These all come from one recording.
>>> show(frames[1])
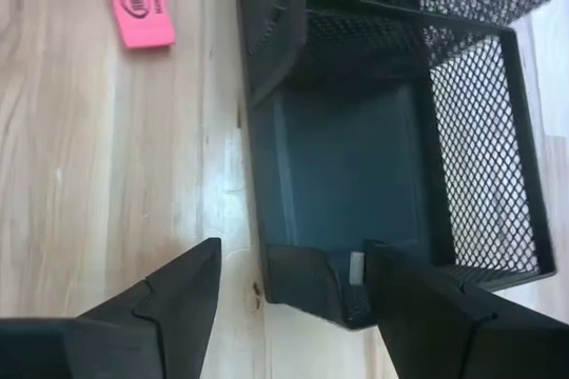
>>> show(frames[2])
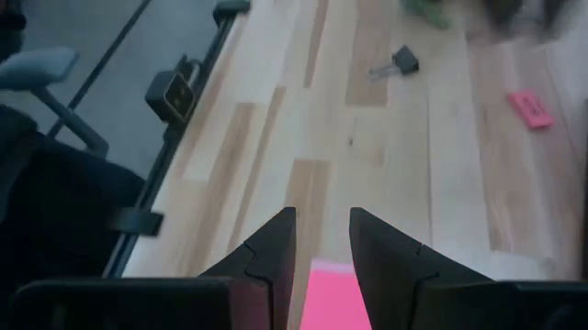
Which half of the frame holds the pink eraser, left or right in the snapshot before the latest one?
left
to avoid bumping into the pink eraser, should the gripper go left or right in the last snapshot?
left
